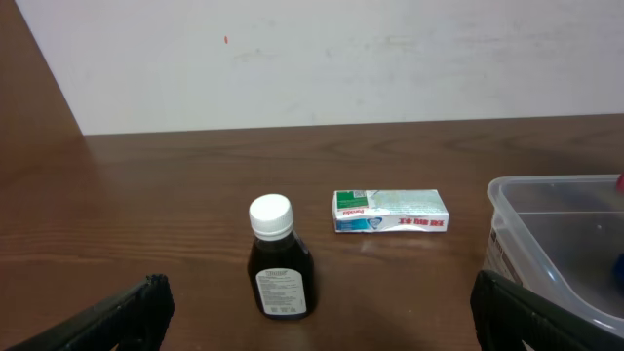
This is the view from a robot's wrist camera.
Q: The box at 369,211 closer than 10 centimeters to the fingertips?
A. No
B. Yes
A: A.
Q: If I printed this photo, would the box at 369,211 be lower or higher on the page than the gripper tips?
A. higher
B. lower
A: A.
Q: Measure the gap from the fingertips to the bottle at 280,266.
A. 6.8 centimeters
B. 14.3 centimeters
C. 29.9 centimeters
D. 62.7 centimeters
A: B.
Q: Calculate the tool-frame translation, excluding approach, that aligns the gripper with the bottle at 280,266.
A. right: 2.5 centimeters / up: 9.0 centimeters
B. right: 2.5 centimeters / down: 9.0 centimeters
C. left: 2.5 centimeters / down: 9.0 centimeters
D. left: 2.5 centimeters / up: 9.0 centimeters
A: C.
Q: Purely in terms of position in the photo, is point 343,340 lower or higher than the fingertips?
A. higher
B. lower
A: B.
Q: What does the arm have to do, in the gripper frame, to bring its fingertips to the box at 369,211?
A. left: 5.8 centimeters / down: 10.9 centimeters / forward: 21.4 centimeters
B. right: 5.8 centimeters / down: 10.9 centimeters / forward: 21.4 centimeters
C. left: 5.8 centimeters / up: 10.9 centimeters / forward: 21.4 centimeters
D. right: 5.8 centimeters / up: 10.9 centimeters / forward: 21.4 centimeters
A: B.
